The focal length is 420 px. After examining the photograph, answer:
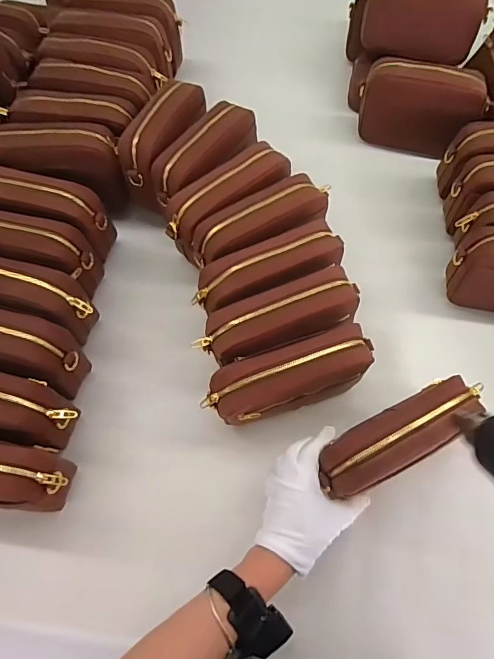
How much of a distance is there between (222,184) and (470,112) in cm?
41.6

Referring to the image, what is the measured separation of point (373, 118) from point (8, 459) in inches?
28.01

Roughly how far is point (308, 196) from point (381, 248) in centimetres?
18.4

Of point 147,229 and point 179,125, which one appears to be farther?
point 147,229

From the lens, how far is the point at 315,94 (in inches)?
32.03

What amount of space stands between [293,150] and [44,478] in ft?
2.022

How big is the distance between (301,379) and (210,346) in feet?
0.392

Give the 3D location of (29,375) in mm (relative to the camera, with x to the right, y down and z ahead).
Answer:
(-253, 55, 512)

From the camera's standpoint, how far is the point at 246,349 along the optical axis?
512 mm

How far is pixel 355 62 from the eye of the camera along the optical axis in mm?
798

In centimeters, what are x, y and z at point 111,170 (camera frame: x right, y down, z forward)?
(-19.3, -22.9, 63.7)

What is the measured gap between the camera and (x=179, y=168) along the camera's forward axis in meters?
0.593

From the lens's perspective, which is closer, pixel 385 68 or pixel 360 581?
pixel 360 581

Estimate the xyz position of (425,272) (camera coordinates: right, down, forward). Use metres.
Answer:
(0.286, -0.090, 0.664)

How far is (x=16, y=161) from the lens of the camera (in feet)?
2.026

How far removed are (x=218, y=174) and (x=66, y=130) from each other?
229 millimetres

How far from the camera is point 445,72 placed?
2.137 feet

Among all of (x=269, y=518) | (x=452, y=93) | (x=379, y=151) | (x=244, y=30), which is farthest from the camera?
(x=244, y=30)

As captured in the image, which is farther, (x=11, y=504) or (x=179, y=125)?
(x=179, y=125)

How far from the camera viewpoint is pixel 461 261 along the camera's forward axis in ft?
1.830

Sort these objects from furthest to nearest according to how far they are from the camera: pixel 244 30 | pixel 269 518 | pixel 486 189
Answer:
pixel 244 30
pixel 486 189
pixel 269 518

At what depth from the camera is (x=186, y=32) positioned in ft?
2.845

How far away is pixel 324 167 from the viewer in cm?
73.0
